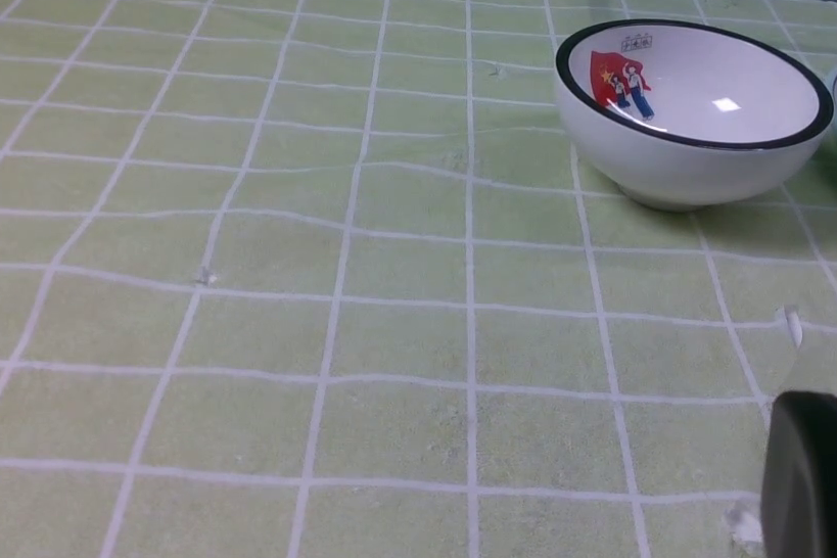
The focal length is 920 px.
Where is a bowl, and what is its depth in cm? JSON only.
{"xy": [694, 109], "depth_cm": 41.9}
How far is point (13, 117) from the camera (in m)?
0.403
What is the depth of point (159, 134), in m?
0.403
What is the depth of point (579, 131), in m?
0.367
